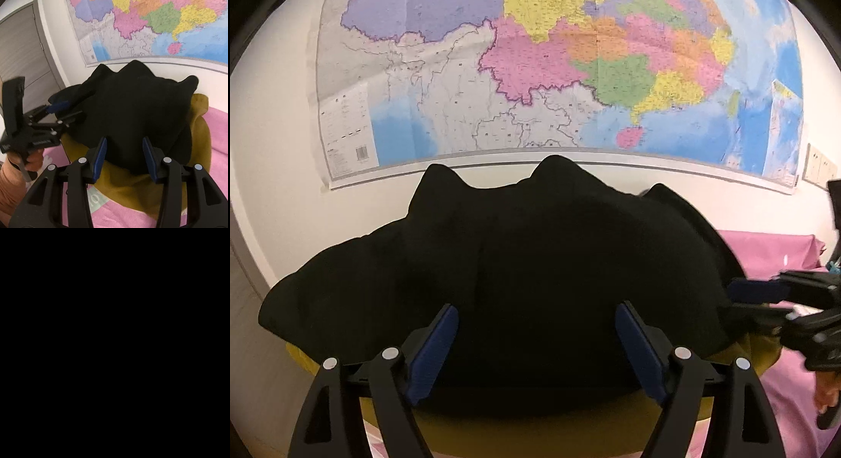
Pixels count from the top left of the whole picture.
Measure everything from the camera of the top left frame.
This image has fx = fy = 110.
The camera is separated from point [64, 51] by seven hundred forty-six millimetres.
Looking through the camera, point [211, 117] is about one hundred seventy-eight millimetres away.
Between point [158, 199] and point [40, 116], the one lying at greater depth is point [40, 116].
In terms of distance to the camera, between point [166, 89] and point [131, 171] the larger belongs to point [166, 89].
